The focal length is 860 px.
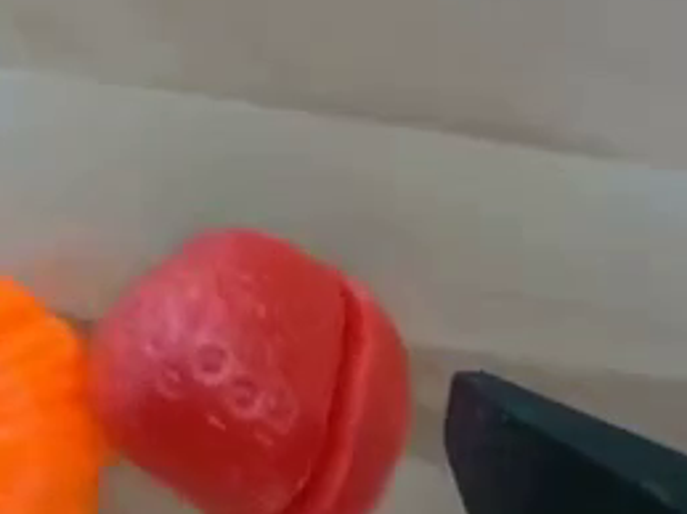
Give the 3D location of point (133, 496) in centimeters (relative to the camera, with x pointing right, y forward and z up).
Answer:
(-4.0, 16.2, -4.6)

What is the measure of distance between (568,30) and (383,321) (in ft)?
0.175

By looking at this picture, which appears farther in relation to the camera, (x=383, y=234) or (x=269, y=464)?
(x=383, y=234)

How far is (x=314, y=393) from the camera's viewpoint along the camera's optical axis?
0.118 metres

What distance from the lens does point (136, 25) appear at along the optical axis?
0.149 m

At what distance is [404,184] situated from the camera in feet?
0.488

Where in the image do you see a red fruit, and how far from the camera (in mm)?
(248,390), 116 mm

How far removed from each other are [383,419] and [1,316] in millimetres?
61

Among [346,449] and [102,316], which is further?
[102,316]

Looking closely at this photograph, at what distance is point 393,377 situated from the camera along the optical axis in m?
0.129

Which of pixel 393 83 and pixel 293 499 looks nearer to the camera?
pixel 293 499

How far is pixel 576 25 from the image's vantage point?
0.469 ft

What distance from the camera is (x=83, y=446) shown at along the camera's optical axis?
0.132 metres

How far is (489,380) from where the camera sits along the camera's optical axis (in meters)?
0.111

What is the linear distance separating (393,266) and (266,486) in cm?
5.0

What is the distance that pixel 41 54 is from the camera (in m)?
0.151

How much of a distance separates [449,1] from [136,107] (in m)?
0.055

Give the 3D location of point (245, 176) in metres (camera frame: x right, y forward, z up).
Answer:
(-0.017, 0.151, 0.014)
